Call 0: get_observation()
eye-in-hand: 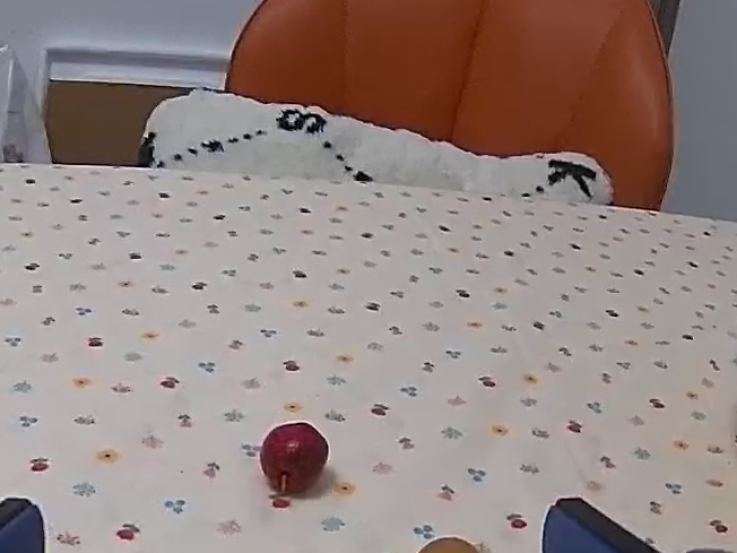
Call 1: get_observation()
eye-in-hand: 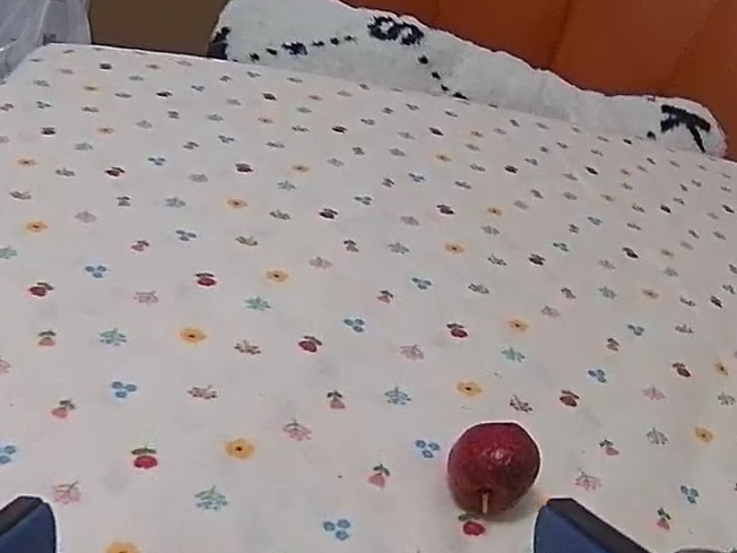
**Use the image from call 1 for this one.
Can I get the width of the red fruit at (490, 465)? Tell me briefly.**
The red fruit at (490, 465): about 1 inch.

